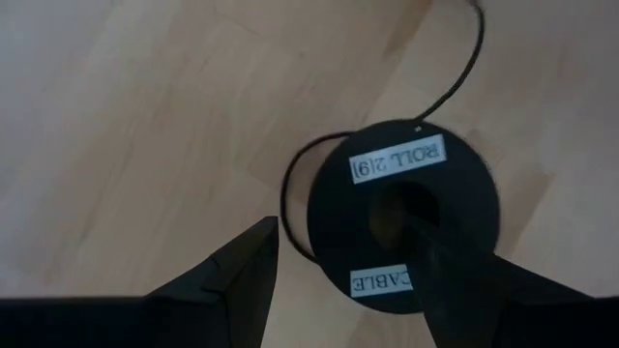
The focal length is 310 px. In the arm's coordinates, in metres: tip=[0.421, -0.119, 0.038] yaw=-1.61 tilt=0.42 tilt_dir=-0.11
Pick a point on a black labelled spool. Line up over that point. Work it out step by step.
Black labelled spool: pixel (340, 217)
Going straight down, the gripper lands at: (340, 231)
Error right in the picture ≈ 0.000 m
Error up in the picture ≈ 0.005 m
Picture right, in the arm's axes = (cos(yaw), sin(yaw)) = (cos(-1.61), sin(-1.61)) = (-0.039, -0.999)
Picture up, in the arm's axes = (-sin(yaw), cos(yaw)) = (0.999, -0.039)
Move = error right × picture right + error up × picture up = 0.000 × (-0.039, -0.999) + 0.005 × (0.999, -0.039) = (0.005, 0.000) m
Goal = tip + move = (0.421, -0.119) + (0.005, 0.000) = (0.426, -0.119) m
Distance to move = √(0.005² + 0.000²) = 0.005 m
Already lined up (within 0.02 m)? 0.005 < 0.02, so yes
